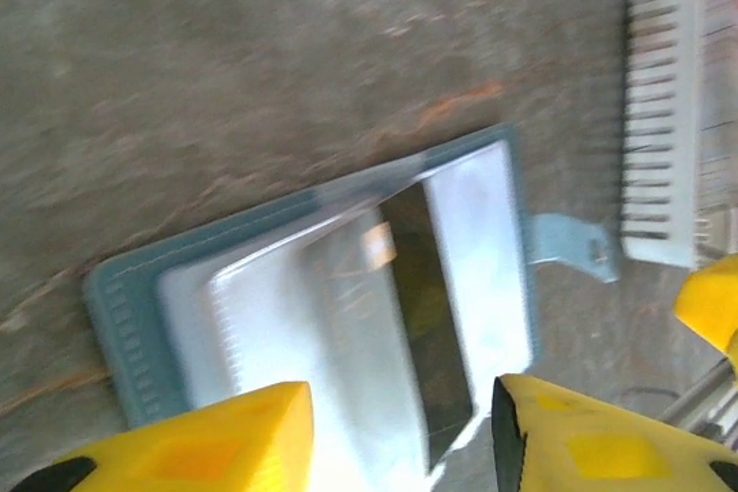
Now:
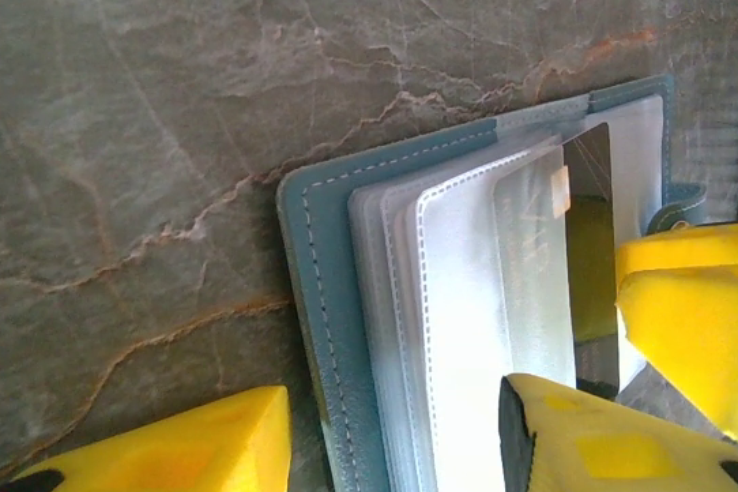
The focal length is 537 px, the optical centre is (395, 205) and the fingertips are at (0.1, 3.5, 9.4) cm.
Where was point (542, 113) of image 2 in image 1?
[369, 176]
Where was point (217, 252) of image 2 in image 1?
[36, 338]
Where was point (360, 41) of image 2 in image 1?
[170, 141]
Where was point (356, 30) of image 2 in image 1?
[165, 133]
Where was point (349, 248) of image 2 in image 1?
[159, 322]
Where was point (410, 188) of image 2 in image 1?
[209, 266]
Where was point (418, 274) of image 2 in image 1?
[224, 340]
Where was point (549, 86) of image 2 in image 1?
[382, 149]
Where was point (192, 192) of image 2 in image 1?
[6, 291]
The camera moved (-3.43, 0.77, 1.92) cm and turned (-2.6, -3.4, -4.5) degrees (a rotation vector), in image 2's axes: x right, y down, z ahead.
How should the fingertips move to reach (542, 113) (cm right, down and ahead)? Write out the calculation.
Same point in image 1: (369, 176)
Lens distortion: small
Corrected for the turn = (369, 176) rotated by (2.6, 3.4, 4.5) degrees = (404, 151)
Shift in x = 404 - 542 = -138 px
Pixels from centre = 404 - 395 = 9 px
Depth = (focal length * move right - pixels from centre * move ahead) / shift = (537 * (-3.43) - 9 * 1.92) / (-138) = (-1841.91 - 17.28) / (-138) = -1859.19 / (-138) = 13.5 cm
Right of the camera = (x - centre x) * depth / focal length = (542 - 395) * 13.5 / 537 = 3.7 cm
Down from the camera = (y - centre y) * depth / focal length = (113 - 205) * 13.5 / 537 = -2.3 cm
Offset = (right, down, depth) - fingertips = (3.7, -2.3, 13.5) - (0.1, 3.5, 9.4) = (3.6, -5.8, 4.1) cm
Between the fingers? no
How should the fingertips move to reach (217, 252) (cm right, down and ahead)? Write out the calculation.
Same point in image 1: (36, 338)
Lens distortion: small
Corrected for the turn = (36, 338) rotated by (2.6, 3.4, 4.5) degrees = (75, 282)
Shift in x = 75 - 217 = -142 px
Pixels from centre = 75 - 395 = -320 px
Depth = (focal length * move right - pixels from centre * move ahead) / shift = (537 * (-3.43) - (-320) * 1.92) / (-142) = (-1841.91 - (-614.4)) / (-142) = -1227.51 / (-142) = 8.6 cm
Right of the camera = (x - centre x) * depth / focal length = (217 - 395) * 8.6 / 537 = -2.9 cm
Down from the camera = (y - centre y) * depth / focal length = (252 - 205) * 8.6 / 537 = 0.8 cm
Offset = (right, down, depth) - fingertips = (-2.9, 0.8, 8.6) - (0.1, 3.5, 9.4) = (-3.0, -2.7, -0.8) cm
Between the fingers? no
